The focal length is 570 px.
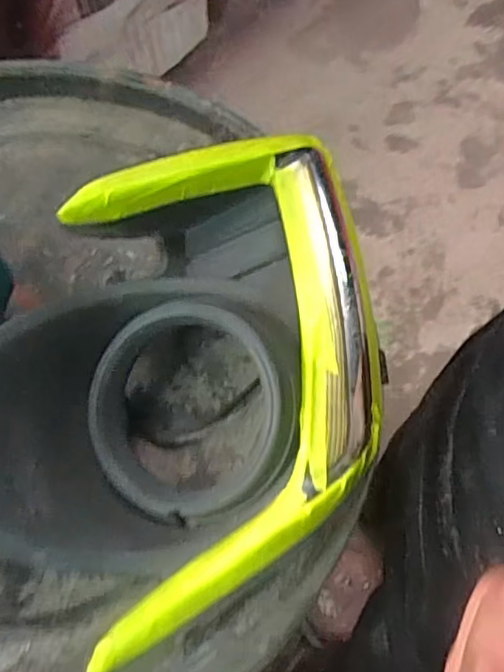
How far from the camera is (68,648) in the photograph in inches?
10.24

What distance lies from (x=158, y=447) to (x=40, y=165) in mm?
210

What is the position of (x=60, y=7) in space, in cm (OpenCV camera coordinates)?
(-40.0, -68.1, 122.1)

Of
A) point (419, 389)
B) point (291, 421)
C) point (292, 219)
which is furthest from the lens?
point (419, 389)

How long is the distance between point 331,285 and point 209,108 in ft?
0.550

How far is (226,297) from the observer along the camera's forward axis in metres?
0.296

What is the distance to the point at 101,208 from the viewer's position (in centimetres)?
28.4

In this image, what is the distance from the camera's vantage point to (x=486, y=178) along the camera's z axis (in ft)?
5.312

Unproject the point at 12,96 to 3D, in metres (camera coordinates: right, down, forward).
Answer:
(-0.163, -0.163, 0.397)

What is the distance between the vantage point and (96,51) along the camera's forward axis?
138.2 centimetres

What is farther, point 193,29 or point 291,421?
point 193,29

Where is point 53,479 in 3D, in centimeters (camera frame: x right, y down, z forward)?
(-9.0, 6.6, 25.8)

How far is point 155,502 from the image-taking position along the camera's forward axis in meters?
0.267

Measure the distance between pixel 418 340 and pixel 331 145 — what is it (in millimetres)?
635

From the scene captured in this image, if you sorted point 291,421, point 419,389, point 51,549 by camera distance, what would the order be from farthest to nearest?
1. point 419,389
2. point 291,421
3. point 51,549

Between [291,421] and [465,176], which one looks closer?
[291,421]

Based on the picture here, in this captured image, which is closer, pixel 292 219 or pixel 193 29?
pixel 292 219

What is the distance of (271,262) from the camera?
0.315 meters

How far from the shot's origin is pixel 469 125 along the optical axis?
168.2cm

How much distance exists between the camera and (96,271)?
0.359 meters

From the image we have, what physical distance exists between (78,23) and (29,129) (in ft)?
3.512

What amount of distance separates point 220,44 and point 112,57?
344 mm

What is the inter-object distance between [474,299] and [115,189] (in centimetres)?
133.0
